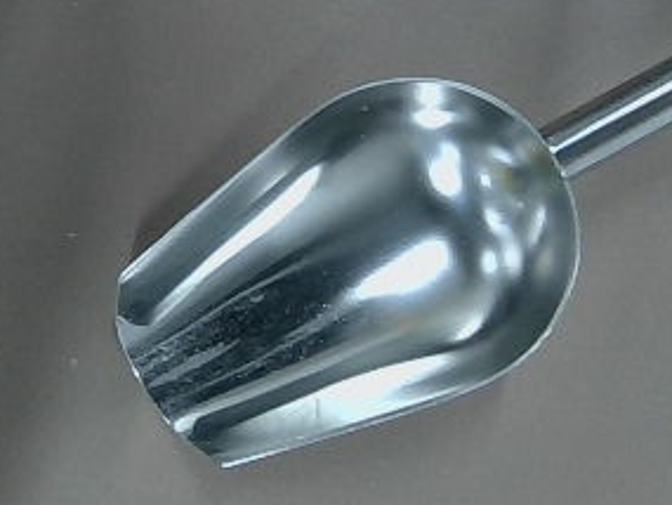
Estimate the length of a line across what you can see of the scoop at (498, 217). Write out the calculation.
Physical span ≈ 8.5 cm
Opposite edges: (451, 84), (542, 340)
Span in pixels = √((542 − 451)² + (340 − 84)²) = 272 px
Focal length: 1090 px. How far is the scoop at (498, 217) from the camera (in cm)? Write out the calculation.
Depth = focal length × physical span / span in pixels = 1090 × 8.5 / 272 = 34.1 cm
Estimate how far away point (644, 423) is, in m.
0.368
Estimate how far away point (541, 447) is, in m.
0.367
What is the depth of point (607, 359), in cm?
36.8
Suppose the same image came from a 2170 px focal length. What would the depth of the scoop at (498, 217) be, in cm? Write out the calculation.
Depth = focal length × physical span / span in pixels = 2170 × 8.5 / 272 = 67.8 cm
